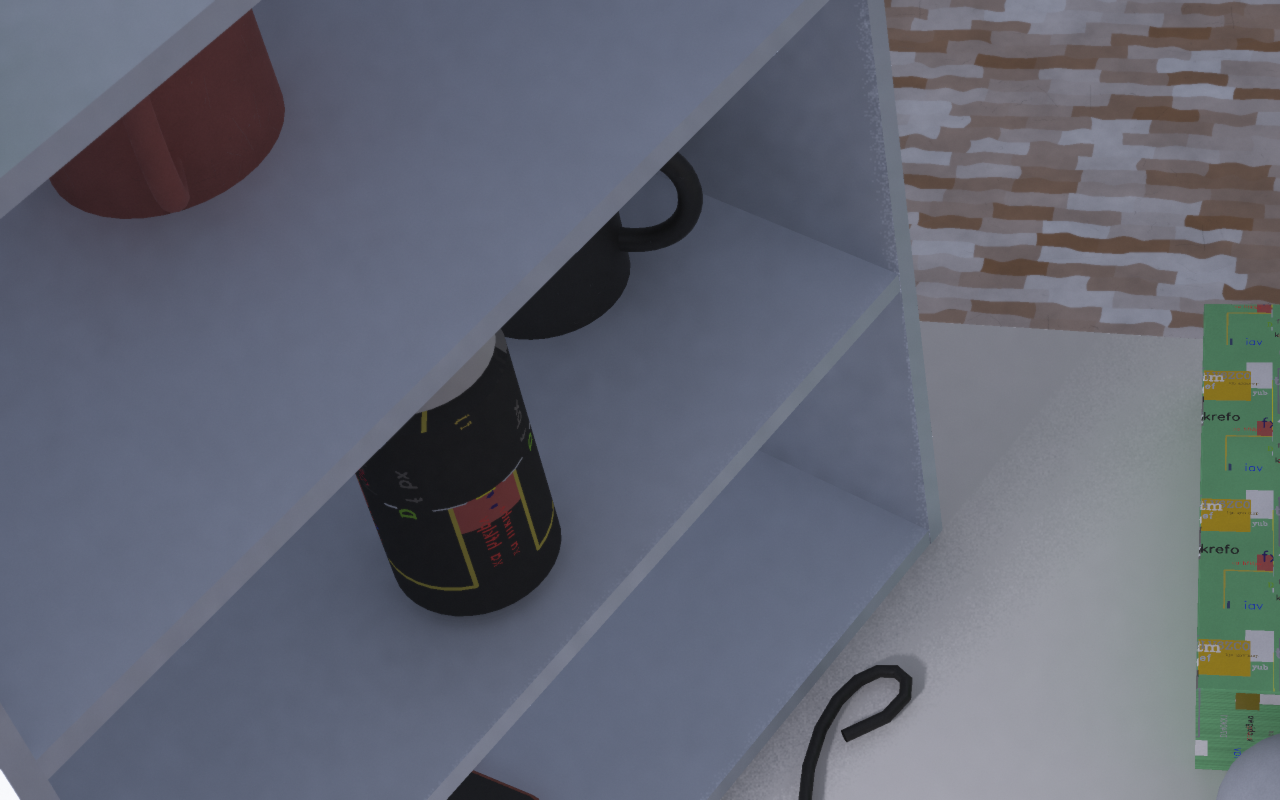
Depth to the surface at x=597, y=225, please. ~30.6 in.
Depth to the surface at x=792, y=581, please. ~42.2 in.
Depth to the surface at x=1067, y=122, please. ~103.2 in.
